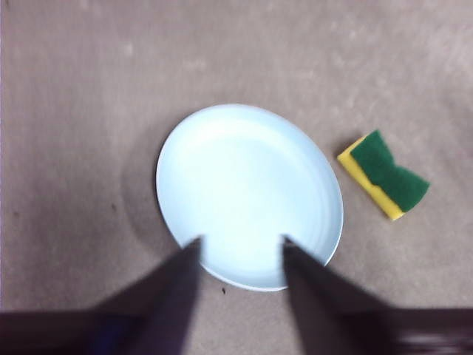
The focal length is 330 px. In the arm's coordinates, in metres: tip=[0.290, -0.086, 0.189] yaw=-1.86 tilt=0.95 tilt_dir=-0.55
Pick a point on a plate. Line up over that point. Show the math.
Plate: pixel (244, 180)
Where the gripper would land: (168, 319)
Error right in the image ~ 0.063 m
Error up in the image ~ 0.141 m
Image right, in the arm's axes = (cos(yaw), sin(yaw)) = (cos(-1.86), sin(-1.86)) = (-0.285, -0.958)
Image up, in the arm's axes = (-sin(yaw), cos(yaw)) = (0.958, -0.285)
Move = error right * image right + error up * image up = 0.063 * (-0.285, -0.958) + 0.141 * (0.958, -0.285) = (0.117, -0.101) m
New position = tip + move = (0.290, -0.086) + (0.117, -0.101) = (0.407, -0.187) m
Distance to move = sqrt(0.117**2 + (-0.101)**2) = 0.155 m
Lined up already (within 0.02 m)? 0.155 >= 0.02, so no
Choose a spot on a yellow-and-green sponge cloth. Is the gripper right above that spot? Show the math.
Yellow-and-green sponge cloth: pixel (395, 188)
Where the gripper would land: (168, 319)
Error right in the image ~ 0.254 m
Error up in the image ~ 0.159 m
Image right, in the arm's axes = (cos(yaw), sin(yaw)) = (cos(-1.86), sin(-1.86)) = (-0.285, -0.958)
Image up, in the arm's axes = (-sin(yaw), cos(yaw)) = (0.958, -0.285)
Move = error right * image right + error up * image up = 0.254 * (-0.285, -0.958) + 0.159 * (0.958, -0.285) = (0.080, -0.289) m
New position = tip + move = (0.290, -0.086) + (0.080, -0.289) = (0.370, -0.375) m
Distance to move = sqrt(0.080**2 + (-0.289)**2) = 0.300 m
Lined up (within 0.02 m)? 0.300 >= 0.02, so no
